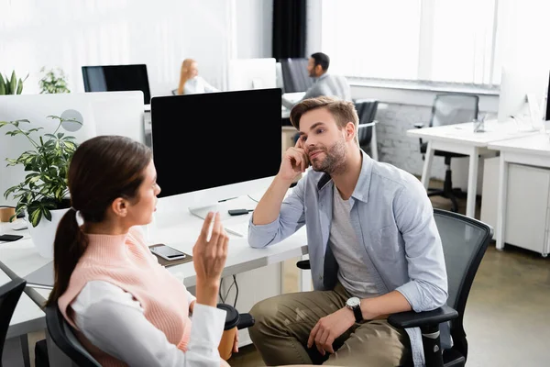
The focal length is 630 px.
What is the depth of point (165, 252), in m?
2.074
